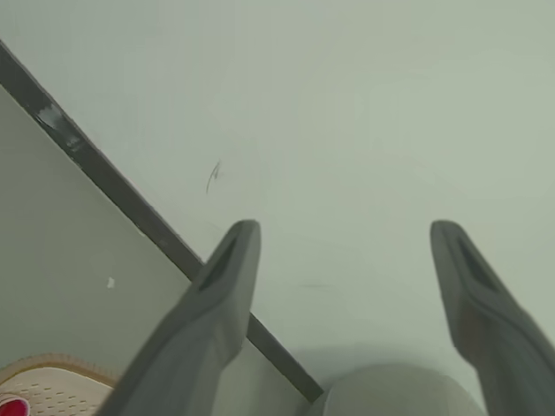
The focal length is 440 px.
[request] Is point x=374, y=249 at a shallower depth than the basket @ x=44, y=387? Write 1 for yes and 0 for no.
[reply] 0
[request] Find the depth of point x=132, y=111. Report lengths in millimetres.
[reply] 633 millimetres
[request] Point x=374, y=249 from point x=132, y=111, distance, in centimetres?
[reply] 40.9 centimetres
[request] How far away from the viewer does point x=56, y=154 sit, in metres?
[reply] 0.645 metres
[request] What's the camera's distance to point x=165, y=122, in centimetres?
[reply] 63.1 centimetres
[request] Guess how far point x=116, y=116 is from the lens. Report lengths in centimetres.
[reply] 64.2 centimetres
